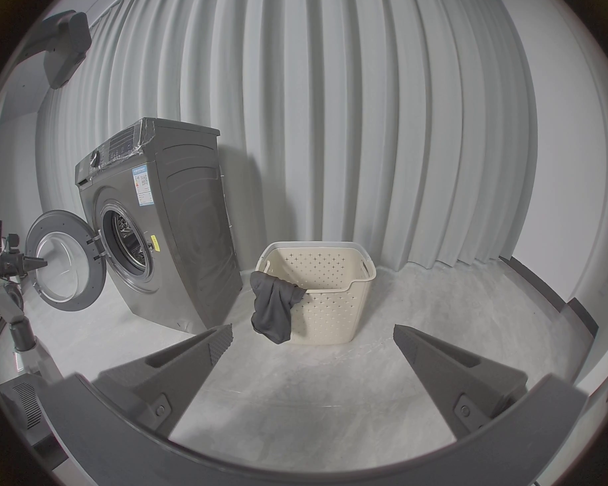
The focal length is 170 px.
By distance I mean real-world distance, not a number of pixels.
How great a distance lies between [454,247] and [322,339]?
3.596 feet

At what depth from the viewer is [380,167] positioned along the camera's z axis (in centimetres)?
78.0

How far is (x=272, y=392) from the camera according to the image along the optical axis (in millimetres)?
472

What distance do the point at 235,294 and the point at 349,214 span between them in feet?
2.482

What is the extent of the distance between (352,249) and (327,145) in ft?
1.759

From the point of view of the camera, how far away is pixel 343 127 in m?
0.701

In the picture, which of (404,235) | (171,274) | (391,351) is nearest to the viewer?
(171,274)

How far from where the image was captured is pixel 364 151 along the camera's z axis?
792 mm

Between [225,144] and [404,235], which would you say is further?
[404,235]

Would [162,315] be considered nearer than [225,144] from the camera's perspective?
Yes

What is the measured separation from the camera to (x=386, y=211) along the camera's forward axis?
906mm

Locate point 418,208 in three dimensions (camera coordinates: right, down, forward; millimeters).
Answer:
(679, -204, 892)

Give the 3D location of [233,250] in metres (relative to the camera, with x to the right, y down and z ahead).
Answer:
(-0.366, 0.040, 0.866)

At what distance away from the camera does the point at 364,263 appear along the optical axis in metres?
0.637

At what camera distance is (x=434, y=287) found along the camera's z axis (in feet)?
2.926

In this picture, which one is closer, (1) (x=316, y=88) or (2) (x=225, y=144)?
(1) (x=316, y=88)

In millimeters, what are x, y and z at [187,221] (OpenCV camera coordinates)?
(-392, -70, 514)

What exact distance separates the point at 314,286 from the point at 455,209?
999 millimetres

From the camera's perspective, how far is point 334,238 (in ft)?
3.218

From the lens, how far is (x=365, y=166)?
824 mm

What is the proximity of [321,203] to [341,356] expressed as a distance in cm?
74.8

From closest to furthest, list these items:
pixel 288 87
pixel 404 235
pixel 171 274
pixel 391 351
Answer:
1. pixel 171 274
2. pixel 391 351
3. pixel 288 87
4. pixel 404 235

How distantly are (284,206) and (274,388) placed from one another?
859mm
